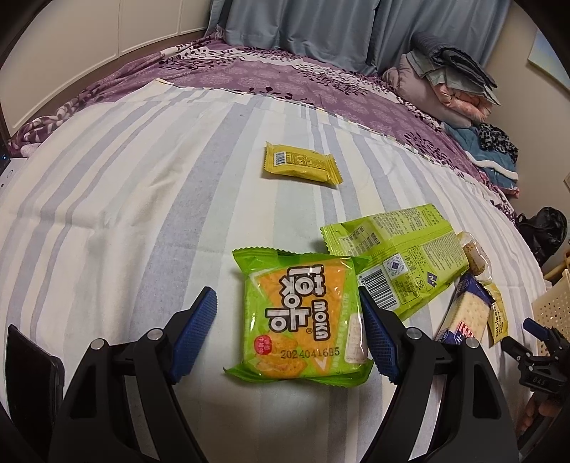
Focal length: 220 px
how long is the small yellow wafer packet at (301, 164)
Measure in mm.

Looks like 74 millimetres.

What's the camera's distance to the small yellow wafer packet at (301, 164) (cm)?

The camera is 19.7 centimetres from the small yellow wafer packet at (301, 164).

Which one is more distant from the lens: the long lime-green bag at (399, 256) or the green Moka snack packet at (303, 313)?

The more distant is the long lime-green bag.

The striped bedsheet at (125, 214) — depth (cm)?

I'd estimate 13.6 centimetres.

